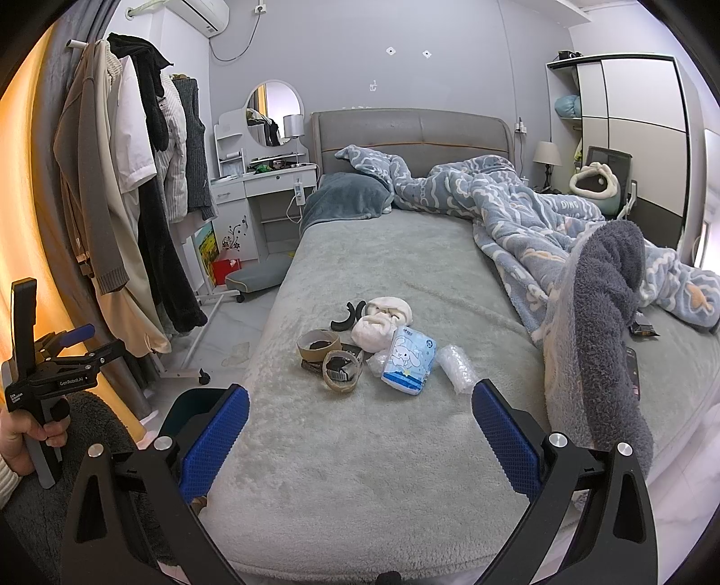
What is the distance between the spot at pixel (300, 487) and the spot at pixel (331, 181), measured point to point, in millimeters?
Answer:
1392 millimeters
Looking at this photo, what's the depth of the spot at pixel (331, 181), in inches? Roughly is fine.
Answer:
53 inches
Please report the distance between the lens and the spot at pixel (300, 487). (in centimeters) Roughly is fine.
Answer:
22 centimeters
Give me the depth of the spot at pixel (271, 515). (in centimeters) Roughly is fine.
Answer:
19 centimeters
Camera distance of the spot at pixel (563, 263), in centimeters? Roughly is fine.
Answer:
40 centimeters
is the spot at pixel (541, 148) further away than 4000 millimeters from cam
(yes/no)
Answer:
no
